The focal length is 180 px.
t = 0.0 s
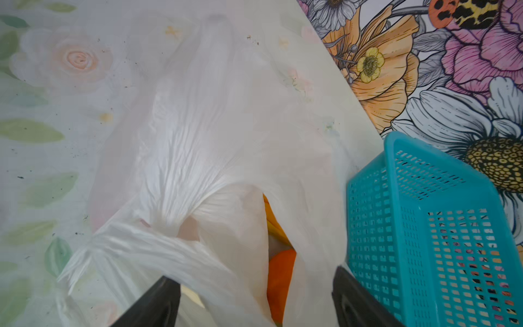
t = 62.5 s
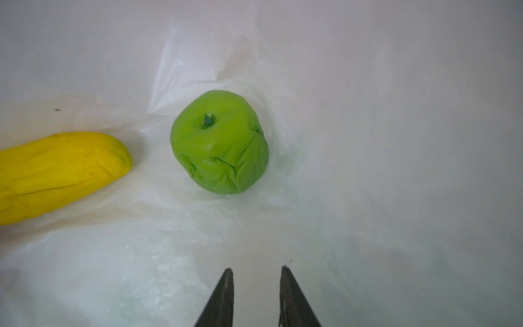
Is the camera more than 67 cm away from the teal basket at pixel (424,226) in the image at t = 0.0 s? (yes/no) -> No
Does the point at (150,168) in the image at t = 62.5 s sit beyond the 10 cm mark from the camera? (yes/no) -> Yes
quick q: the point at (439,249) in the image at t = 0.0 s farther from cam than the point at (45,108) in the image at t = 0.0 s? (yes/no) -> Yes
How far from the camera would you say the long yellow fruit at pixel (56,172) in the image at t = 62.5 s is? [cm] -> 14.4 cm
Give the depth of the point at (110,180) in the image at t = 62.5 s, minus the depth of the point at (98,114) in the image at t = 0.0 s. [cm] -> -6.2 cm
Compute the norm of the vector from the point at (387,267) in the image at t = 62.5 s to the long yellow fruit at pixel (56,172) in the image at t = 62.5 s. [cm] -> 27.6 cm
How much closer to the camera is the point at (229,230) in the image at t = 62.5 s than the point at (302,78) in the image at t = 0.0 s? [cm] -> 22.3 cm
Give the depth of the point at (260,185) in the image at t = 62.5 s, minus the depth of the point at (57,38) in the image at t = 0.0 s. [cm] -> -6.0 cm
